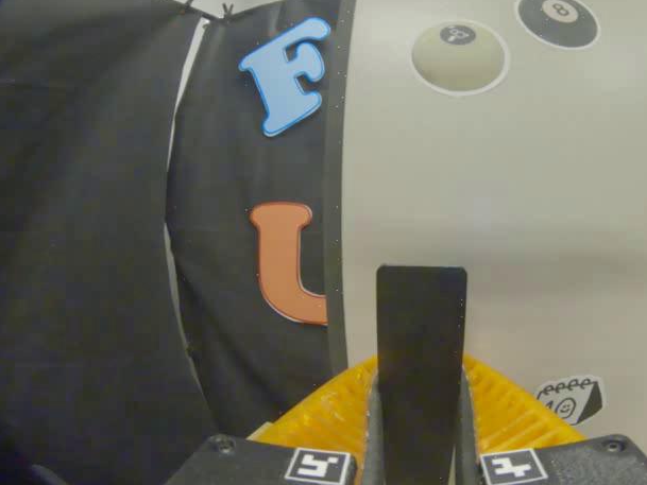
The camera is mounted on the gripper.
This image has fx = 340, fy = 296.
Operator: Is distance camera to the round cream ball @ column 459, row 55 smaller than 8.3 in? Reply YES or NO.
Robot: YES
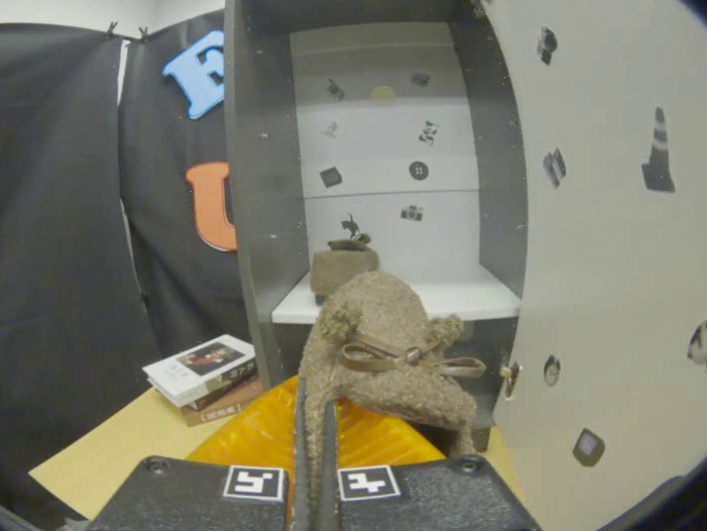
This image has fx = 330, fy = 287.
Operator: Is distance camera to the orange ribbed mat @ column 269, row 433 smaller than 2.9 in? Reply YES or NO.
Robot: NO
